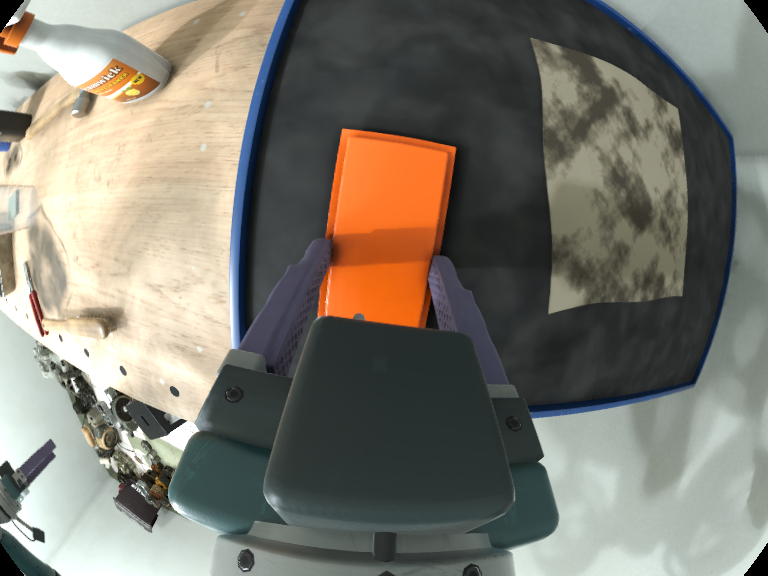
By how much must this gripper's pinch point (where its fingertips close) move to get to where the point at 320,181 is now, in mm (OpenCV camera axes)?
(-40, -53, 3)

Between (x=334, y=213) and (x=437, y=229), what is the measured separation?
6.5 centimetres

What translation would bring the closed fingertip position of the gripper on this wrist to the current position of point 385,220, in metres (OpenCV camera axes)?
(0.003, -0.023, -0.006)

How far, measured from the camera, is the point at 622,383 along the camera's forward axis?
0.227 metres

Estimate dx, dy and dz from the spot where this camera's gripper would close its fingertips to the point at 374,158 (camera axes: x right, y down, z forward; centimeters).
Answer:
(-0.4, -5.9, -1.6)

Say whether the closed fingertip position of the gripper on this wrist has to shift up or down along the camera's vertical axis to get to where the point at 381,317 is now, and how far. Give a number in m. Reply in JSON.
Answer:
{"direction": "down", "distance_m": 0.036}

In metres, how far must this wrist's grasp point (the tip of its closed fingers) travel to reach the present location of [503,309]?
0.102

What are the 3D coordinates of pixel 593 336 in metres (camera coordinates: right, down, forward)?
(0.198, 0.046, 0.208)

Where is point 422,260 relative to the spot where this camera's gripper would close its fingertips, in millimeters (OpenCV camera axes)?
(25, 1, 0)

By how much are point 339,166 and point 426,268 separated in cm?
8.3

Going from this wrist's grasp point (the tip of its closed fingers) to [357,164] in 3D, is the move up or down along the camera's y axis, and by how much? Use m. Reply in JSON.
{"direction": "up", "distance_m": 0.056}

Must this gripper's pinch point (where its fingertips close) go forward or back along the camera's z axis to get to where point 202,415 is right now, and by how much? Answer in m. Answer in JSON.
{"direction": "back", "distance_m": 0.121}

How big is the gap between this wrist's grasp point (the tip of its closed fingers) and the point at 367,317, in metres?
0.038

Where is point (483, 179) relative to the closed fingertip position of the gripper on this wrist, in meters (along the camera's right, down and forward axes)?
(0.070, -0.058, 0.006)

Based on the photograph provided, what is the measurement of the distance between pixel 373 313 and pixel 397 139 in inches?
4.35

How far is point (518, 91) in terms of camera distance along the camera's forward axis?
0.514 ft

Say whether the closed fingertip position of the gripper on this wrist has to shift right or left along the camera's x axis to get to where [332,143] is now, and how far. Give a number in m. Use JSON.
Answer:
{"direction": "left", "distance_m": 0.032}

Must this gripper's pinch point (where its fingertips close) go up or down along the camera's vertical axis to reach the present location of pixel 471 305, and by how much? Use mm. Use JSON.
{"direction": "down", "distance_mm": 25}

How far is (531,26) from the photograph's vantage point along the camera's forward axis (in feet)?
0.454

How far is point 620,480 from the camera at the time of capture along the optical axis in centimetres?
40.1
